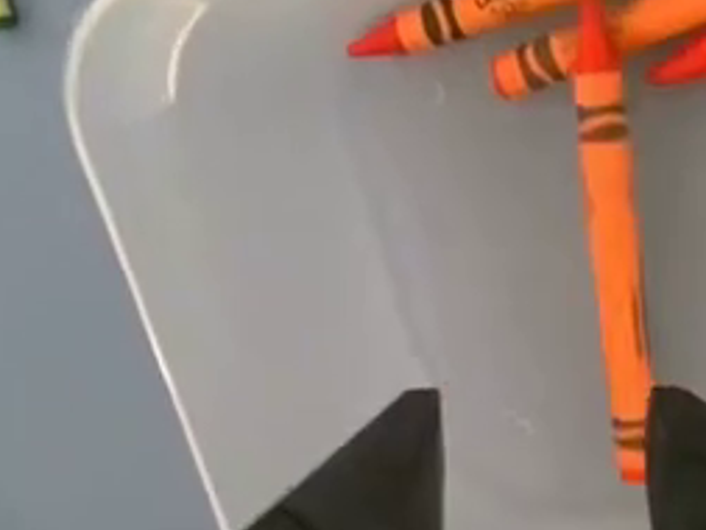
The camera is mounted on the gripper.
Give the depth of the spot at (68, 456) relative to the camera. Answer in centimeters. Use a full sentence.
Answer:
From where the picture was taken, the spot at (68, 456) is about 26.3 cm away.
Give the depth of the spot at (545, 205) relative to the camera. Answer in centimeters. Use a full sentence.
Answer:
From where the picture was taken, the spot at (545, 205) is about 17.2 cm away.
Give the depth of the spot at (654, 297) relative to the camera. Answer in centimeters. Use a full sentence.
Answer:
From where the picture was taken, the spot at (654, 297) is about 16.9 cm away.
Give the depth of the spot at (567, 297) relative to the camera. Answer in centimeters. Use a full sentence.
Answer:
From where the picture was taken, the spot at (567, 297) is about 17.7 cm away.
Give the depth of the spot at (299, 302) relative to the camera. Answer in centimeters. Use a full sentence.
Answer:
From where the picture was taken, the spot at (299, 302) is about 20.8 cm away.
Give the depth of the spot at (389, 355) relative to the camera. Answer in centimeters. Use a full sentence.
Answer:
From where the picture was taken, the spot at (389, 355) is about 20.2 cm away.
